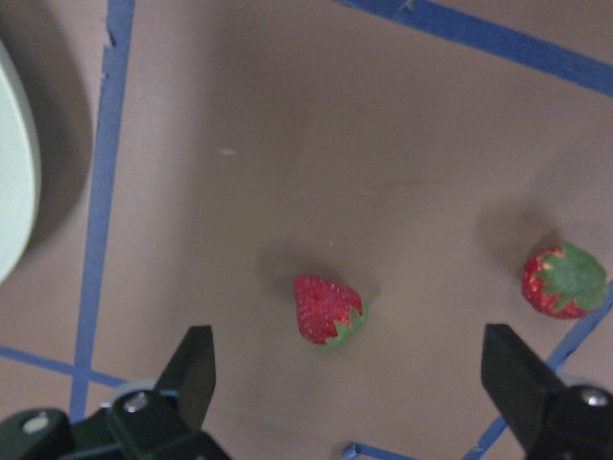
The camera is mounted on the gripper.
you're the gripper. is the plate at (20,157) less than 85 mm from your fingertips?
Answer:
No
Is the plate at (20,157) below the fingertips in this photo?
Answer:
No
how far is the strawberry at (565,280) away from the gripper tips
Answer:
93 mm
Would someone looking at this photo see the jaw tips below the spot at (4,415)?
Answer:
No
